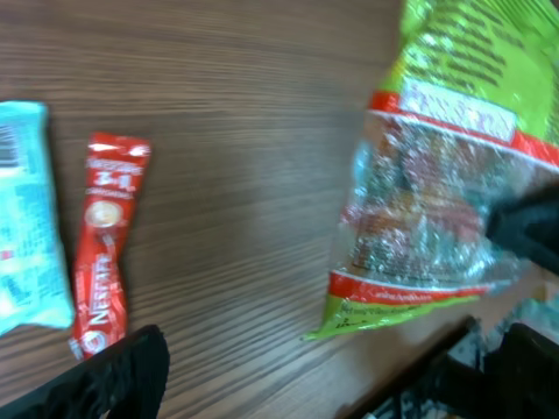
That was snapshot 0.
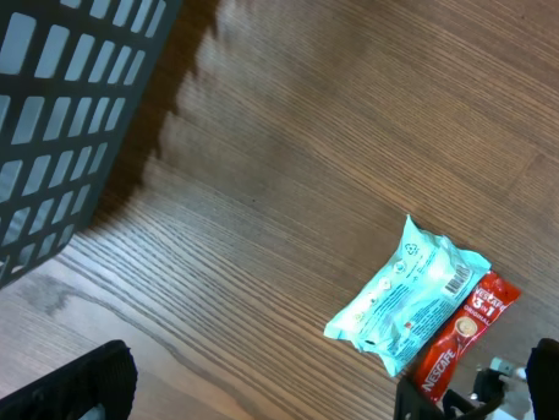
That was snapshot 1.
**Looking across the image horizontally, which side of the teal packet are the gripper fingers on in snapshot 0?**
Right.

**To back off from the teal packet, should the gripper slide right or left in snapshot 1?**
Left.

